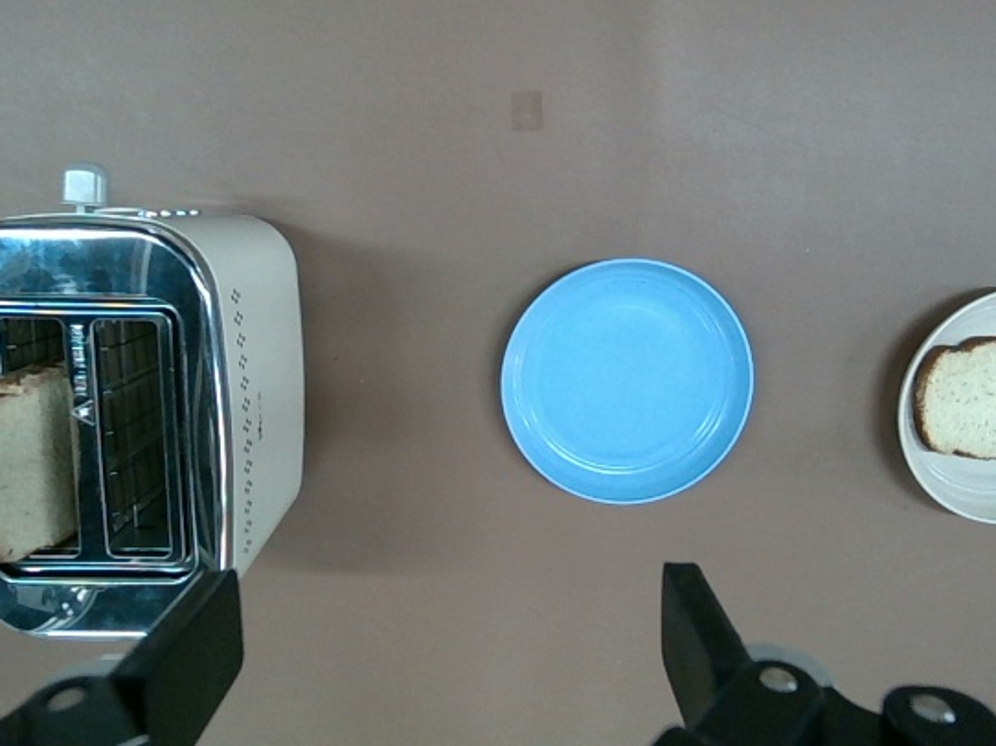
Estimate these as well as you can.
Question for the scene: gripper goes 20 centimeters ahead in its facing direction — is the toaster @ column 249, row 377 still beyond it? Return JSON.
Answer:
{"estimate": true}
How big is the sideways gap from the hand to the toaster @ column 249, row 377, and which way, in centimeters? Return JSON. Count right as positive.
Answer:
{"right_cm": -14.5}
